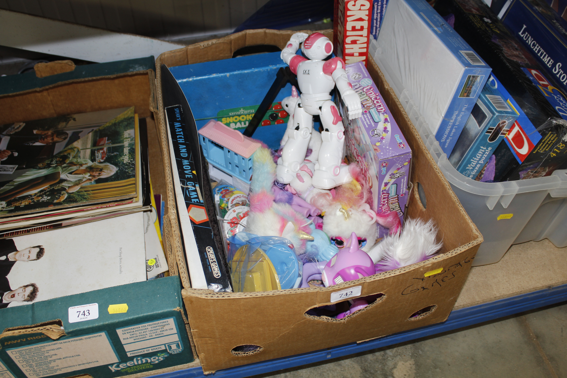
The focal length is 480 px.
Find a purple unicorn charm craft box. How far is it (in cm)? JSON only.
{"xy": [378, 147], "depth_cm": 70.5}
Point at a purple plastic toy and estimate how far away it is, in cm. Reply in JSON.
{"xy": [342, 271], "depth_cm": 65.2}
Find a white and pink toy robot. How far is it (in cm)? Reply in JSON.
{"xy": [319, 105], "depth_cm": 76.7}
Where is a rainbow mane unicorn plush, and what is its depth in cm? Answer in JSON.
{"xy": [271, 209], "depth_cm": 76.0}
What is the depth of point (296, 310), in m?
0.563
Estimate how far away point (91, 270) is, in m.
0.683
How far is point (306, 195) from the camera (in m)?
0.805
